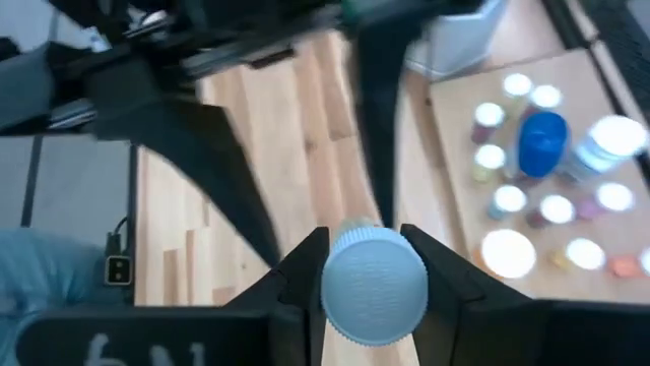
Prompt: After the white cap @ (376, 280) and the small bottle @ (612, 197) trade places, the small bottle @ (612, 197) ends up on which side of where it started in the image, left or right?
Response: left

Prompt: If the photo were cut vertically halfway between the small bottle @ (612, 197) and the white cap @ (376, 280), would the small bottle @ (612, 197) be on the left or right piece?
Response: right

